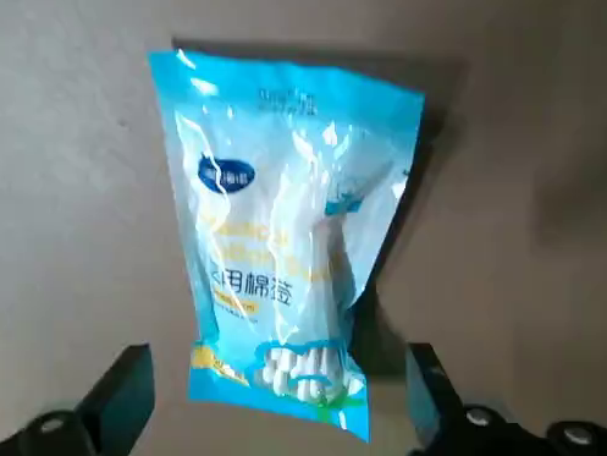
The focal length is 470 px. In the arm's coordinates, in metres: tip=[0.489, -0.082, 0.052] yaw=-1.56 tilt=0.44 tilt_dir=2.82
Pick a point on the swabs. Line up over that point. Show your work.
Swabs: pixel (285, 231)
Spot straight below the gripper: (301, 279)
Offset right in the picture ≈ -0.007 m
Offset up in the picture ≈ 0.019 m
Picture right, in the arm's axes = (cos(yaw), sin(yaw)) = (cos(-1.56), sin(-1.56)) = (0.011, -1.000)
Picture up, in the arm's axes = (-sin(yaw), cos(yaw)) = (1.000, 0.011)
Move = offset right × picture right + offset up × picture up = -0.007 × (0.011, -1.000) + 0.019 × (1.000, 0.011) = (0.019, 0.007) m
Goal = tip + move = (0.489, -0.082) + (0.019, 0.007) = (0.508, -0.075) m
Distance to move = √(0.019² + 0.007²) = 0.02025 m
Already lined up (within 0.02 m)? 0.02025 ≥ 0.02, so no
